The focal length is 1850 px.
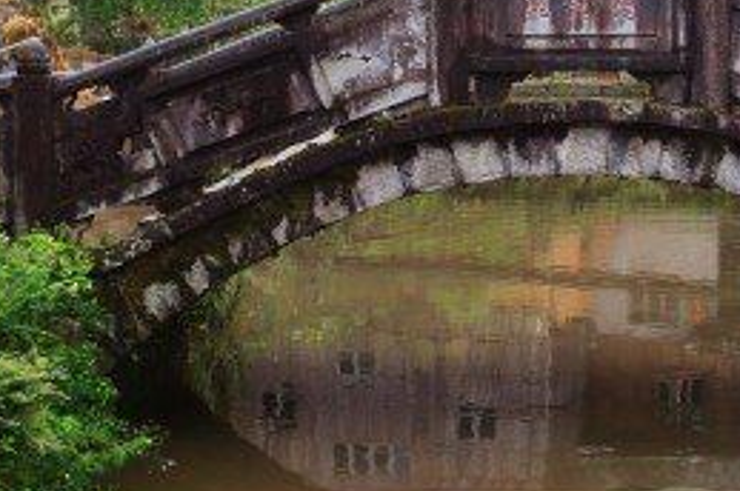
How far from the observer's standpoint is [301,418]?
1198cm

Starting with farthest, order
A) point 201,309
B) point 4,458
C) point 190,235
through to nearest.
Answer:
point 201,309
point 190,235
point 4,458

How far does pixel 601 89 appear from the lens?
73.4 feet

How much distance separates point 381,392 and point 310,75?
290 centimetres

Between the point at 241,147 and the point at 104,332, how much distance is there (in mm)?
1295

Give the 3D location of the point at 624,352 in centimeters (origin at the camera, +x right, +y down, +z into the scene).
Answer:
(190, 80, 1374)

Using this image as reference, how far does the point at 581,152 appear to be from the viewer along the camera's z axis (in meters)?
10.5

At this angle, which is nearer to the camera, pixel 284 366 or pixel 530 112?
pixel 530 112

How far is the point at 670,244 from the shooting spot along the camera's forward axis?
18.8 m

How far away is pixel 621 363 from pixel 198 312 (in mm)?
3054

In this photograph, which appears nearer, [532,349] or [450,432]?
[450,432]

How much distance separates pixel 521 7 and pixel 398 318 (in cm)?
482

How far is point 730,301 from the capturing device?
1554 centimetres

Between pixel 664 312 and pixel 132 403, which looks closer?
pixel 132 403

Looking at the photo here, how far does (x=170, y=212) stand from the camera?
10879mm

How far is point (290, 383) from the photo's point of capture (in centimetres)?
1288

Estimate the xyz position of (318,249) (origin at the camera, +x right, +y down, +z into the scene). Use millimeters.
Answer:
(-495, 41, 18152)

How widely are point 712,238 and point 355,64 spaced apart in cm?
942

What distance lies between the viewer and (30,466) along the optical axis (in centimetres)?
762

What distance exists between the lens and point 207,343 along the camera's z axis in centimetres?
1359

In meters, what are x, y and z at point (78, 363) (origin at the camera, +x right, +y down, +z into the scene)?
(-1.50, 0.61, 9.76)

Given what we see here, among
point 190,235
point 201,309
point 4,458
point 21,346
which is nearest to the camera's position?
point 4,458

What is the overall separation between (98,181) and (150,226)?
410 millimetres
